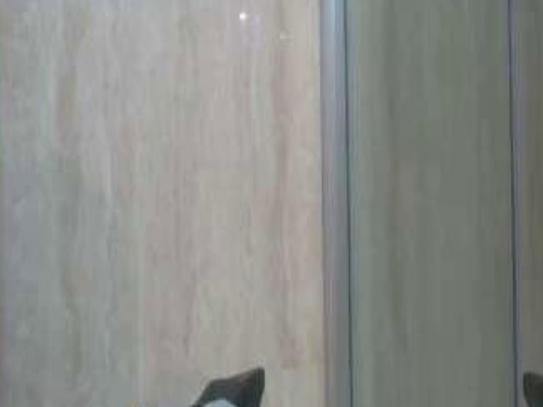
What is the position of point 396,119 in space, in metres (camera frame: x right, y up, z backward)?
(0.203, 0.103, -0.863)

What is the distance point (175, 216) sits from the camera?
868 mm

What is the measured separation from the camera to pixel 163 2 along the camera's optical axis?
2.852ft

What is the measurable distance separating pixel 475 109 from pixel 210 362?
0.50 m

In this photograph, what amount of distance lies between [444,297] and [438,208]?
0.10m

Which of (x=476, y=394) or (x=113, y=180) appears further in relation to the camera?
(x=113, y=180)

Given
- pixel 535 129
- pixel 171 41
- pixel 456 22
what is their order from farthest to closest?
pixel 171 41, pixel 456 22, pixel 535 129

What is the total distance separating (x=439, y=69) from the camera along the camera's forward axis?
0.77 meters

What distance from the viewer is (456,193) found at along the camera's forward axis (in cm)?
74.5

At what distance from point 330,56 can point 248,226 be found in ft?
0.91

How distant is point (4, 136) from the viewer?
772 mm

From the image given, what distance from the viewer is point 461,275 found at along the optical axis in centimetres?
73.4

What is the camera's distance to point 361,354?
92.7cm

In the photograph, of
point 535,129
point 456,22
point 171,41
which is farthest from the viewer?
point 171,41

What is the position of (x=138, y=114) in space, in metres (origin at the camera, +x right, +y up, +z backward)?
(-0.190, 0.099, -0.848)

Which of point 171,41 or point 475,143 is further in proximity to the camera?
point 171,41

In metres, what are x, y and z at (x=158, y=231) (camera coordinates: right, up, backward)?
(-0.163, -0.031, -0.858)

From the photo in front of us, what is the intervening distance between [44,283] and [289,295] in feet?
1.21

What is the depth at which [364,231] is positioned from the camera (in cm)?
94.4

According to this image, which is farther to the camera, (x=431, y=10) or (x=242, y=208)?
(x=242, y=208)

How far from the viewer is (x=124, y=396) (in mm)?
830

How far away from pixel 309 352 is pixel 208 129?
33.4 centimetres

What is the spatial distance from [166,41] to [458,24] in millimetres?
438
